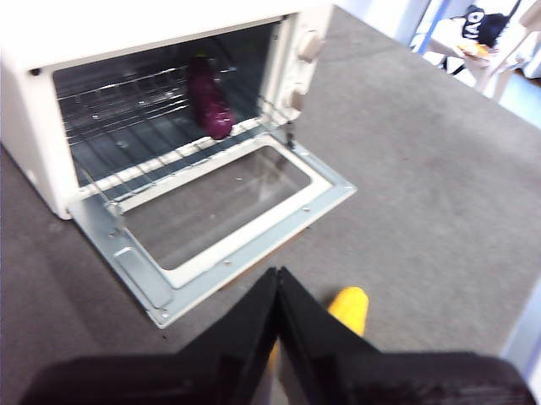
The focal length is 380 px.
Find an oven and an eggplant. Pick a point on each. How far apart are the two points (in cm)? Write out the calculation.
Oven: pixel (181, 206), depth ≈ 47.6 cm
Eggplant: pixel (213, 114), depth ≈ 44.9 cm
Difference in the image plane ≈ 11.7 cm
Depth difference = 47.6 - 44.9 = 2.7 cm
Total distance = √(difference in the image plane² + depth difference²) = √(11.7² + 2.7²) = 12.0 cm
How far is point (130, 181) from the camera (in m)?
0.43
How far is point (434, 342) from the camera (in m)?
0.43
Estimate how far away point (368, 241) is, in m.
0.50
